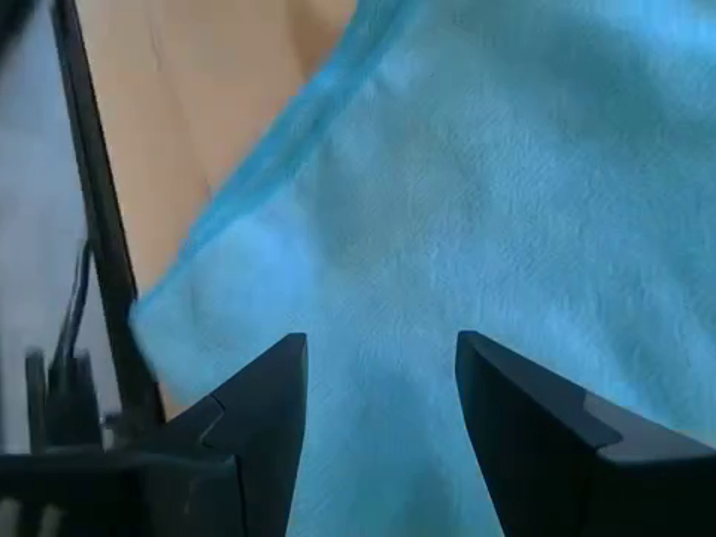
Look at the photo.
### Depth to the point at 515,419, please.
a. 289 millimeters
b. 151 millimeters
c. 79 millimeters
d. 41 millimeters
c

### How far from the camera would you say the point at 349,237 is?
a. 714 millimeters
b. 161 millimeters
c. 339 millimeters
b

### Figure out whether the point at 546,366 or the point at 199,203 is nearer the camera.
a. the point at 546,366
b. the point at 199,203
a

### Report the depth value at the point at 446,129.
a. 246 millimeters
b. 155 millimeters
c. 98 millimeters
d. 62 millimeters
b

